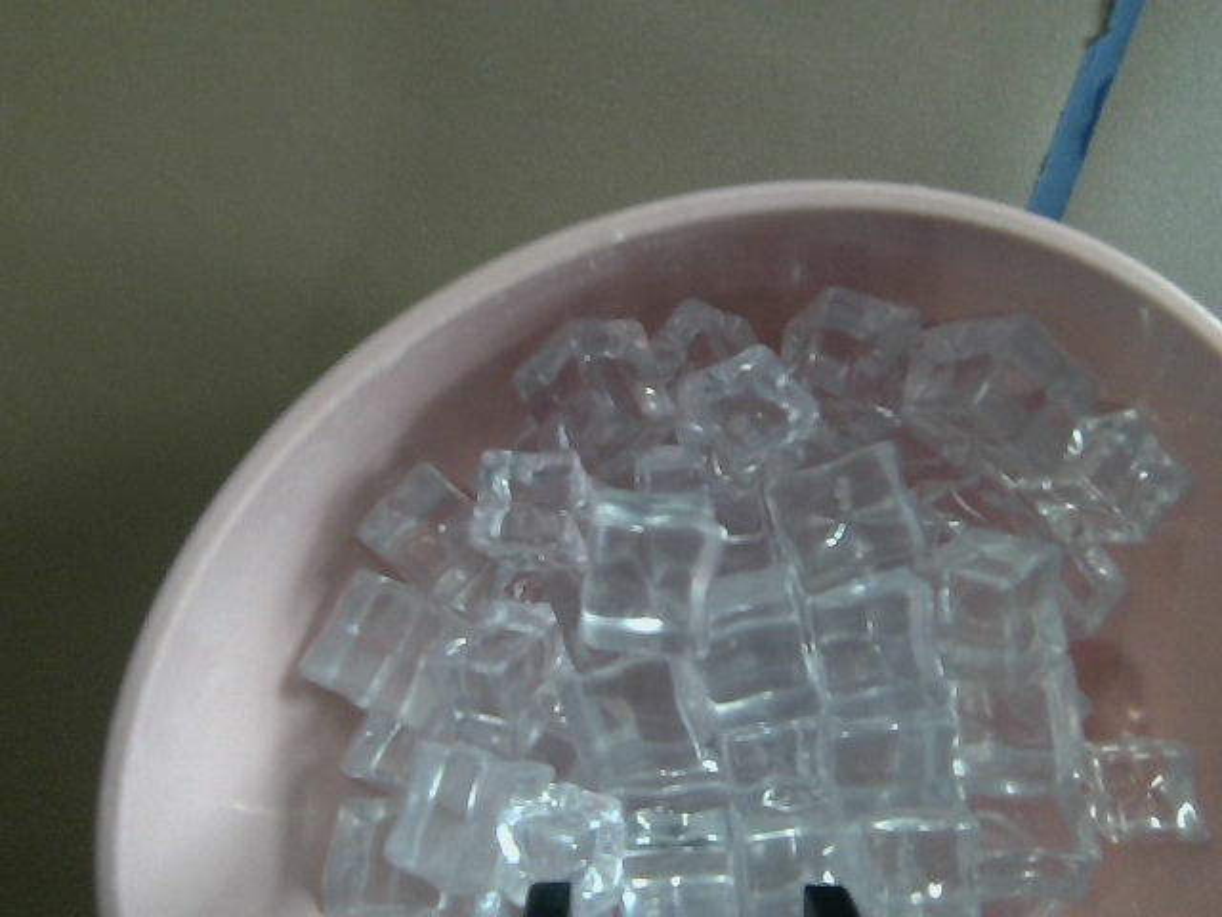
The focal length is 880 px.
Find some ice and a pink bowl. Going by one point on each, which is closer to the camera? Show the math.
Ice: at (1138, 778), depth ≈ 17.5 cm
Pink bowl: at (222, 784), depth ≈ 14.8 cm
Comparison: 14.8 < 17.5
Closer to the camera: pink bowl
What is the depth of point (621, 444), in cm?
16.4
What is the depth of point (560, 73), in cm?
20.1
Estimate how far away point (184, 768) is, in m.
0.133
